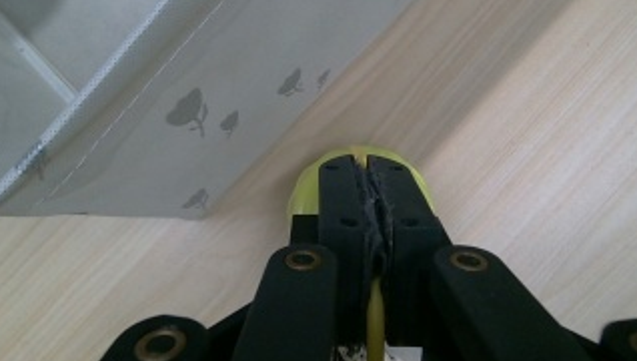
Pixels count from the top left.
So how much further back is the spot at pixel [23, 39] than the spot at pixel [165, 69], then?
~201 millimeters

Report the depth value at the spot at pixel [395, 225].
~86 millimeters

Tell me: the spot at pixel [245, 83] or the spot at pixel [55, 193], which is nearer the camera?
the spot at pixel [55, 193]

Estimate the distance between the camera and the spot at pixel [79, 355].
~327 millimeters

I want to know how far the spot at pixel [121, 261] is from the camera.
~328 millimeters

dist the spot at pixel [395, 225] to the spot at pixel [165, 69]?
~101 millimeters

